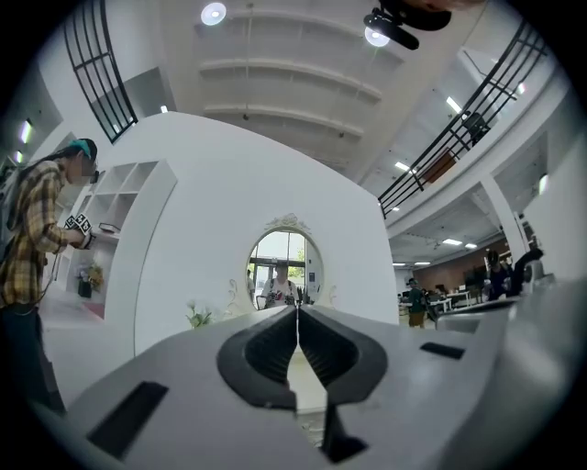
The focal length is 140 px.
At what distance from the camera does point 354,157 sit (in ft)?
14.69

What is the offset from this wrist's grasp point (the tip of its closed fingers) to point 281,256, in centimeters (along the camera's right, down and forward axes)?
(-9.3, 7.6, 73.0)

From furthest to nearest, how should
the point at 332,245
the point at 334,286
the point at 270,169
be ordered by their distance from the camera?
1. the point at 270,169
2. the point at 332,245
3. the point at 334,286

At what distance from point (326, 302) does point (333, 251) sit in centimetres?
32.6

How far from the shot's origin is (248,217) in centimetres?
87.6

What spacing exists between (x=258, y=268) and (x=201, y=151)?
4.271ft

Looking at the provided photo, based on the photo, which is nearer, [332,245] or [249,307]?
[249,307]

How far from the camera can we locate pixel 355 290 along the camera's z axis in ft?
2.65

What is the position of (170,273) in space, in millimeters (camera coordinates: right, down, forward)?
(-763, 229, 658)

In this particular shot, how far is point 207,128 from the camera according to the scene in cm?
127.1

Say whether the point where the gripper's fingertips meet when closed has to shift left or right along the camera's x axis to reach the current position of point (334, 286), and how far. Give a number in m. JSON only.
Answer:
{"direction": "right", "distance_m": 0.228}

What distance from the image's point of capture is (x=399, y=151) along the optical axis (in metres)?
3.77

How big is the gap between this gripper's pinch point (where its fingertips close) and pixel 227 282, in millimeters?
727

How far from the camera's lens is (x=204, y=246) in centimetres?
75.7

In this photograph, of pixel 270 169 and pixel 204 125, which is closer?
pixel 270 169

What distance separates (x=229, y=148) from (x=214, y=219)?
83.0 cm

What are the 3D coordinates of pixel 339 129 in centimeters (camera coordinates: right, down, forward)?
(145.9, -344.5, 372.0)

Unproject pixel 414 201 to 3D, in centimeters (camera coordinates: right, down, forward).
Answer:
(238.9, -68.7, 221.7)

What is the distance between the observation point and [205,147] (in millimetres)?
1121

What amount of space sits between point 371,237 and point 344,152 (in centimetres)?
474.1

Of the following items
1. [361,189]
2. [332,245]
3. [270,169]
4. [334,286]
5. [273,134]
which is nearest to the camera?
[334,286]

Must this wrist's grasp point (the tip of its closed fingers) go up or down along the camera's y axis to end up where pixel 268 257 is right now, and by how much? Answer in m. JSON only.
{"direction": "down", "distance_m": 0.079}

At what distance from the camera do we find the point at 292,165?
1.17m

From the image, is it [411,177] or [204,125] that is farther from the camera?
[411,177]

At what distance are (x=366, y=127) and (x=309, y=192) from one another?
473.9cm

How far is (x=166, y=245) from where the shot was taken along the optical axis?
2.349 feet

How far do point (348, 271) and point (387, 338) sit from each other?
87.0 cm
